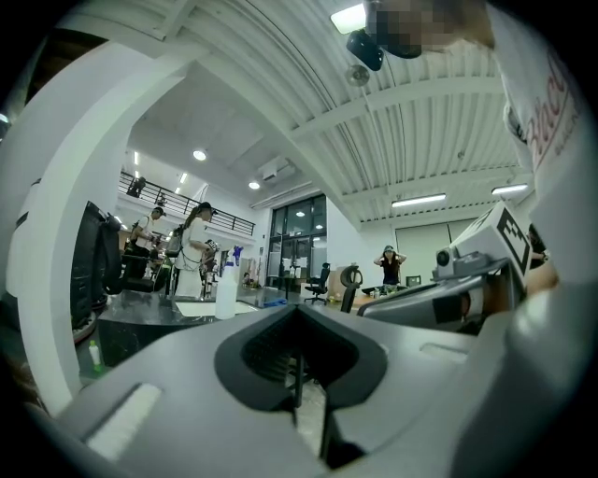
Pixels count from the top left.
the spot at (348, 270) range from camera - 97 cm.
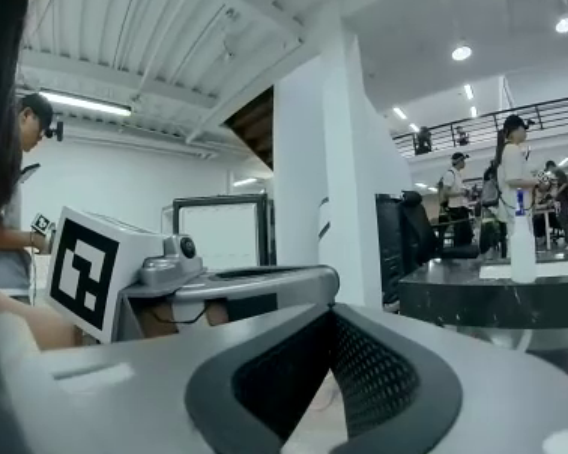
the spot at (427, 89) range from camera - 531 cm.
